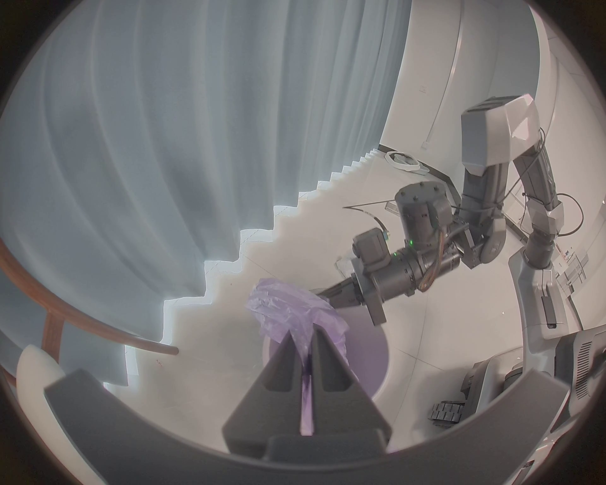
how much behind pixel [404, 262] is pixel [231, 257]
Round it. Reply in plain English.
0.35 m.
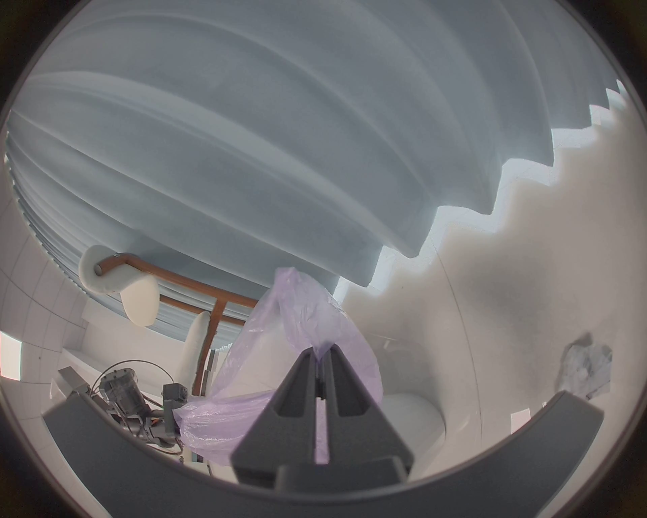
how much behind pixel [388, 155] is pixel [245, 263]
Round it. Reply in plain English.
0.19 m.
